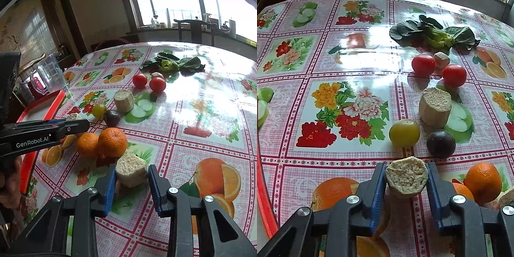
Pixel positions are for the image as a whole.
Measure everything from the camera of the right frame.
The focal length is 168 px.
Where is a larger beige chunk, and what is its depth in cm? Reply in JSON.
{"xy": [435, 107], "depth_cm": 15.9}
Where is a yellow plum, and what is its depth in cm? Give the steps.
Pixel: (404, 132)
Edges: (388, 136), (420, 130)
Span in the image = √((420 - 388)² + (136 - 130)²) = 33 px
True span ≈ 2.8 cm
Depth = focal length · true span / span in the image = 168 · 2.8 / 33 = 14.3 cm
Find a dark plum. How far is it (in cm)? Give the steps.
Pixel: (440, 143)
Edges: (430, 154), (451, 135)
Span in the image = √((451 - 430)² + (154 - 135)²) = 28 px
True span ≈ 2.6 cm
Depth = focal length · true span / span in the image = 168 · 2.6 / 28 = 15.6 cm
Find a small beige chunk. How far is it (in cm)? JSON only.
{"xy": [441, 59], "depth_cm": 22.5}
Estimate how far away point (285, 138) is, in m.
0.138
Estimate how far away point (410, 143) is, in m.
0.149
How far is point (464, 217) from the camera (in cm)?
6.5
